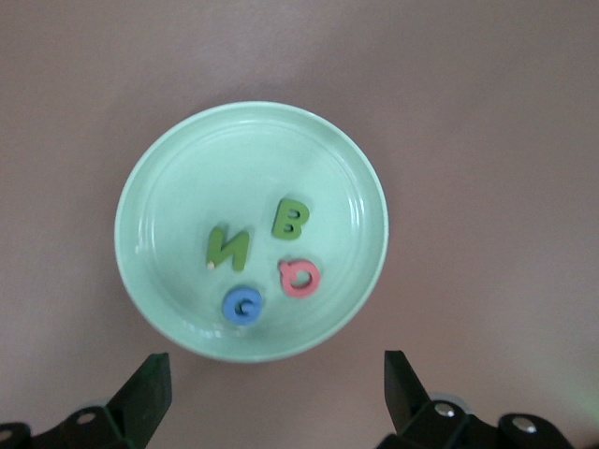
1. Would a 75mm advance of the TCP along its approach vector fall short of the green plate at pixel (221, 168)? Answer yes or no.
Yes.
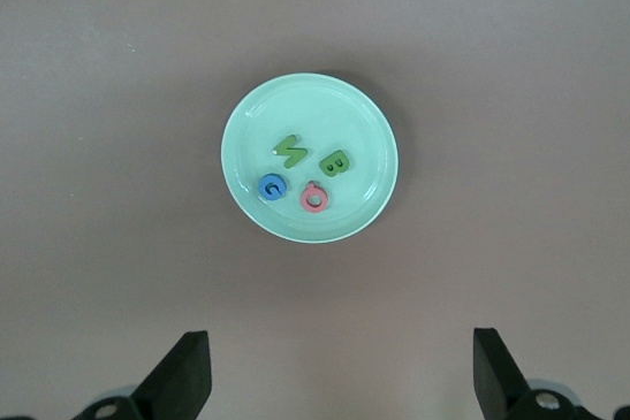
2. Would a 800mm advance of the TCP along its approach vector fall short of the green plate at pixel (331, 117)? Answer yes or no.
No.
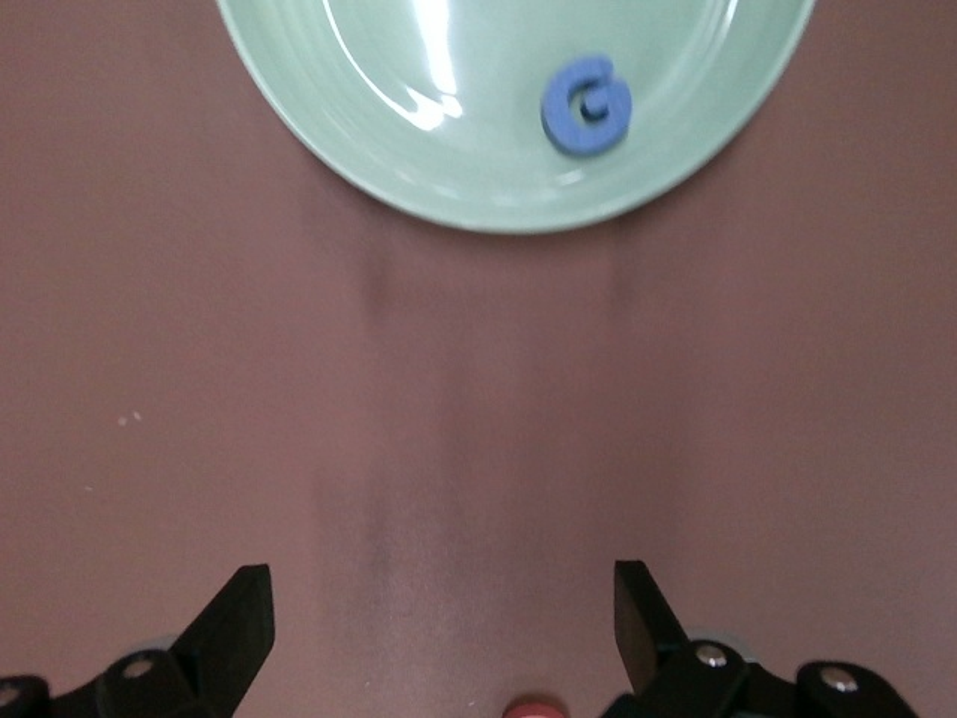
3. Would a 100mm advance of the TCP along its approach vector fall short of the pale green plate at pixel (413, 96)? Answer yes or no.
No.
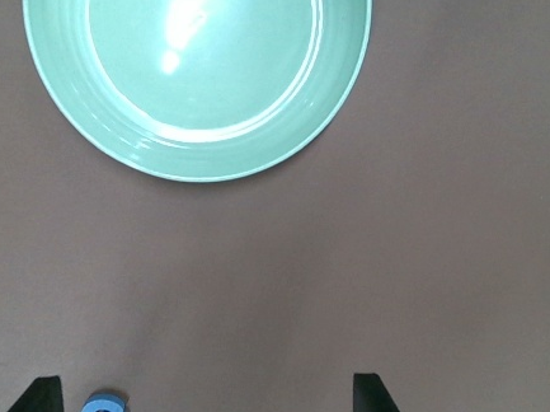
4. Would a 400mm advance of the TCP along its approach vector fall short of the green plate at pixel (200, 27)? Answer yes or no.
No.
